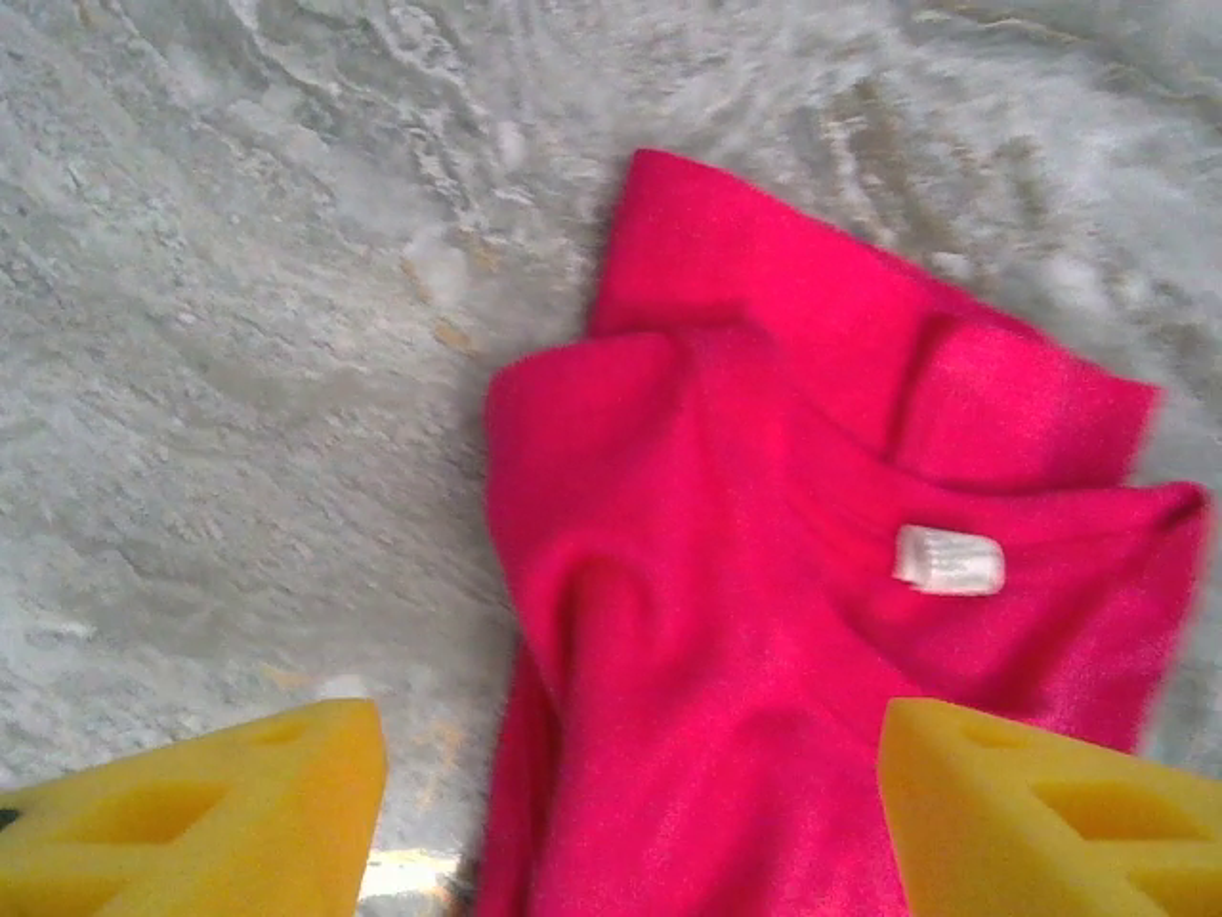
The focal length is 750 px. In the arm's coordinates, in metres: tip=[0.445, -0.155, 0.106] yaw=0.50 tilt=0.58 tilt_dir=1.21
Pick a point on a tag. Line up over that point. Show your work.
Tag: pixel (949, 560)
Spot straight below the gripper: (459, 585)
Error right in the picture ≈ 0.133 m
Error up in the picture ≈ -0.003 m
Picture right, in the arm's axes = (cos(yaw), sin(yaw)) = (cos(0.50), sin(0.50)) = (0.878, 0.479)
Picture up, in the arm's axes = (-sin(yaw), cos(yaw)) = (-0.479, 0.878)
Move = error right * picture right + error up * picture up = 0.133 * (0.878, 0.479) + (-0.003) * (-0.479, 0.878) = (0.118, 0.061) m
Goal = tip + move = (0.445, -0.155) + (0.118, 0.061) = (0.563, -0.094) m
Length of the move = sqrt(0.118^2 + 0.061^2) = 0.133 m
Lined up before moving (within 0.02 m)? 0.133 >= 0.02, so no
